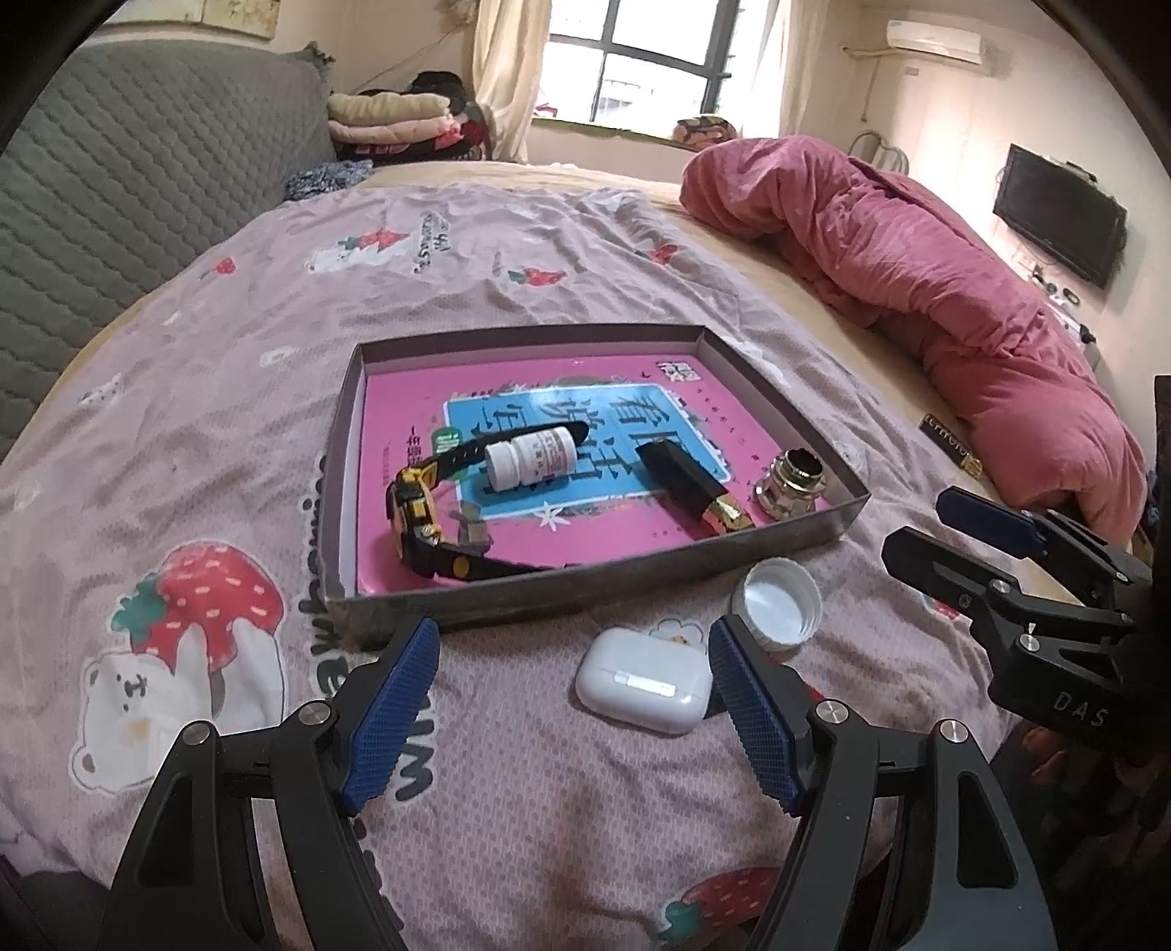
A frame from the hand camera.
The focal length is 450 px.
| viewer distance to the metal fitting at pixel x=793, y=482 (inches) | 9.6 |
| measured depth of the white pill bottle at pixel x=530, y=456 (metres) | 0.237 |
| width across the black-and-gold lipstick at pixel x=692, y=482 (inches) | 1.0 |
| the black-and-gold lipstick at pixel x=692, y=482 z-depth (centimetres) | 24.3 |
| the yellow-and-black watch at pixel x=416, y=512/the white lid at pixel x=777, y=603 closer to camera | yellow-and-black watch |
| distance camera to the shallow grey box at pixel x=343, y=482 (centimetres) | 22.3 |
